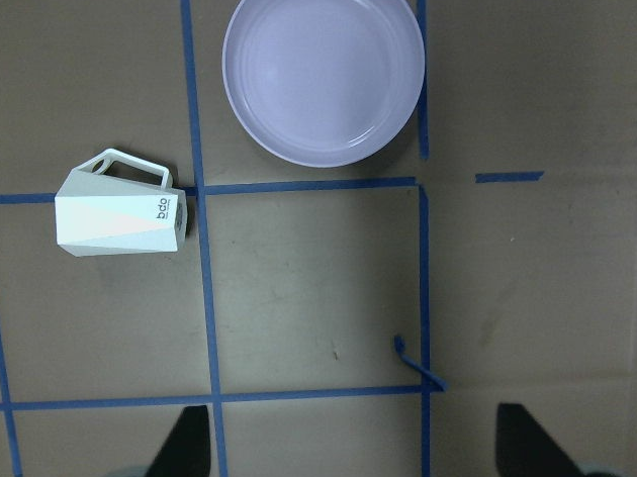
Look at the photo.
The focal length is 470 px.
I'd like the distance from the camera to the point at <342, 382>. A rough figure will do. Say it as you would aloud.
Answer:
five hundred thirty-seven millimetres
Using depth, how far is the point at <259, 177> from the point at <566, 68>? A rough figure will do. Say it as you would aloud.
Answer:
three hundred forty-three millimetres
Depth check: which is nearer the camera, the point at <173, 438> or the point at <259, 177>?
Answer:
the point at <173, 438>
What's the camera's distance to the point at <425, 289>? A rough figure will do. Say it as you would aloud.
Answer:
five hundred twenty-one millimetres
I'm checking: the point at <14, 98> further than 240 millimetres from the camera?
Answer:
yep
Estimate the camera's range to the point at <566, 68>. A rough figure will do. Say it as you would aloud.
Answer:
four hundred eighty-seven millimetres
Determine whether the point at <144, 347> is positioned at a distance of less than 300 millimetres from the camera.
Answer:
nope
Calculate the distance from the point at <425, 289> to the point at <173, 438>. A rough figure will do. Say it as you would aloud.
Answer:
four hundred twenty-eight millimetres
